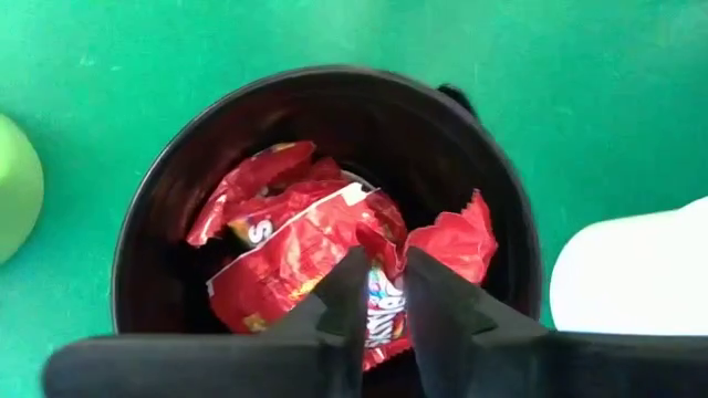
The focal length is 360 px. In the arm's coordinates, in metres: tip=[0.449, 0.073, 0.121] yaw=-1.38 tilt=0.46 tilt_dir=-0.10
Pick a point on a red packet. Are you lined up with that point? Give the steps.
Red packet: at (381, 310)
Where the gripper would land: (345, 248)
Offset right in the picture ≈ 0.005 m
Offset up in the picture ≈ -0.021 m
Picture right, in the arm's axes = (cos(yaw), sin(yaw)) = (cos(-1.38), sin(-1.38)) = (0.190, -0.982)
Picture up, in the arm's axes = (-sin(yaw), cos(yaw)) = (0.982, 0.190)
Move = offset right · picture right + offset up · picture up = 0.005 · (0.190, -0.982) + (-0.021) · (0.982, 0.190) = (-0.020, -0.009) m
Target = tip + move = (0.449, 0.073) + (-0.020, -0.009) = (0.429, 0.064) m
Length of the move = √((-0.020)² + (-0.009)²) = 0.022 m
Lined up (within 0.02 m)? 0.022 ≥ 0.02, so no
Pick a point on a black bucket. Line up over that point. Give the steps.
Black bucket: at (123, 254)
Where the gripper would land: (345, 248)
Offset right in the picture ≈ -0.081 m
Offset up in the picture ≈ 0.003 m
Picture right, in the arm's axes = (cos(yaw), sin(yaw)) = (cos(-1.38), sin(-1.38)) = (0.190, -0.982)
Picture up, in the arm's axes = (-sin(yaw), cos(yaw)) = (0.982, 0.190)
Move = offset right · picture right + offset up · picture up = -0.081 · (0.190, -0.982) + 0.003 · (0.982, 0.190) = (-0.012, 0.080) m
Target = tip + move = (0.449, 0.073) + (-0.012, 0.080) = (0.437, 0.153) m
Length of the move = √((-0.012)² + 0.080²) = 0.081 m
Lined up to begin with (within 0.02 m)? 0.081 ≥ 0.02, so no
